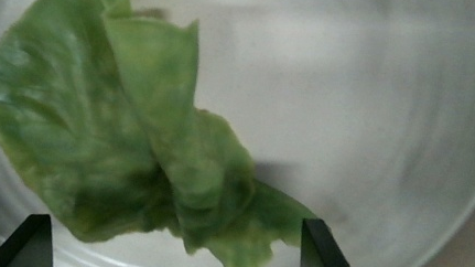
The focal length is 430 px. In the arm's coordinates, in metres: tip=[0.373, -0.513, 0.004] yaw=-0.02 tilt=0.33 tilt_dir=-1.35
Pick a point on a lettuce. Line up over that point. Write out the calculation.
Lettuce: pixel (88, 81)
Spot straight below the gripper: (177, 237)
Gap right in the image ≈ -0.023 m
Gap up in the image ≈ 0.072 m
Image right, in the arm's axes = (cos(yaw), sin(yaw)) = (cos(-0.02), sin(-0.02)) = (1.000, -0.020)
Image up, in the arm's axes = (-sin(yaw), cos(yaw)) = (0.020, 1.000)
Move = gap right × image right + gap up × image up = -0.023 × (1.000, -0.020) + 0.072 × (0.020, 1.000) = (-0.022, 0.072) m
New position = tip + move = (0.373, -0.513) + (-0.022, 0.072) = (0.351, -0.441) m
Distance to move = √((-0.022)² + 0.072²) = 0.075 m
Lined up to begin with (within 0.02 m)? 0.075 ≥ 0.02, so no
